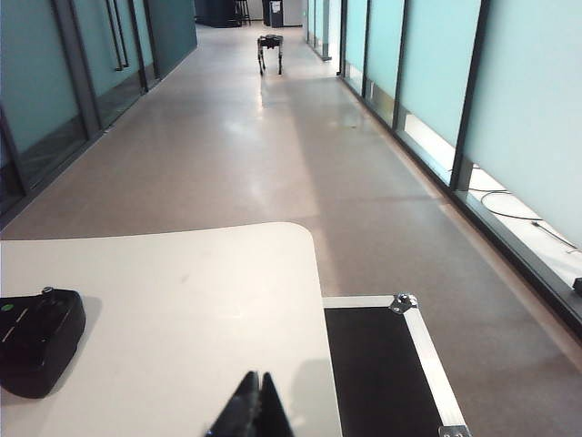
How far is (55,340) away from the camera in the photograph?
0.364m

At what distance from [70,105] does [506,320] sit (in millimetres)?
3007

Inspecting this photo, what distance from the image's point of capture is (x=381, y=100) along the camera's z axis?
3.727 metres

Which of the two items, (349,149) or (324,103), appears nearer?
(349,149)

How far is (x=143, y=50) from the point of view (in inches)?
182.39

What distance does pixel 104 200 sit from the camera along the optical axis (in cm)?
233.8

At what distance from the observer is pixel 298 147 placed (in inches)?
123.41

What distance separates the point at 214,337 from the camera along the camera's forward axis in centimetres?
41.4

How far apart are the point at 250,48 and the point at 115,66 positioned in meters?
3.290

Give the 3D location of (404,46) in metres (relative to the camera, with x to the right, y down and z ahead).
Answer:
(0.781, -1.232, 3.007)

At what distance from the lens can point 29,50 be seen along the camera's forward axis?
2429 mm

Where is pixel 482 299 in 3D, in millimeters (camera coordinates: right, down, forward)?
(701, 311, 1565)

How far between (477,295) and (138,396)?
1.497 meters

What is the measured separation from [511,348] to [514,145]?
84.5 centimetres

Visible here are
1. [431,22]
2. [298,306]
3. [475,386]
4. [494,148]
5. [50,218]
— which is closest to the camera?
[298,306]

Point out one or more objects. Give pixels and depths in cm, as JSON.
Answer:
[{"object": "robot dog", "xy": [270, 42], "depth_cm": 586.8}]

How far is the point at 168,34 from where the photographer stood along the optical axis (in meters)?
5.596
